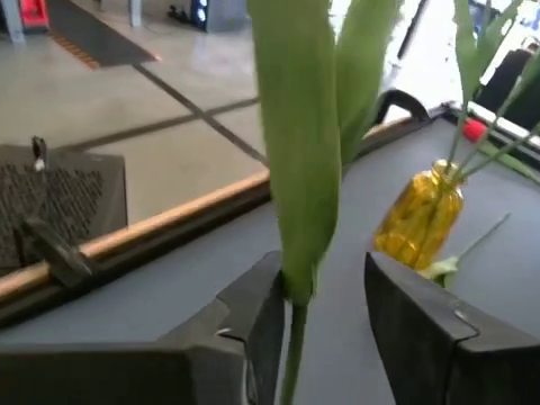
Suppose the gripper grabbed at its current spot and missed the yellow vase at pixel 408,237; from the camera's view, was the miss to the left or right of the yellow vase at pixel 408,237?
Left
After a quarter turn to the right, which edge would the yellow vase at pixel 408,237 be closer to, the bottom or top?
Bottom
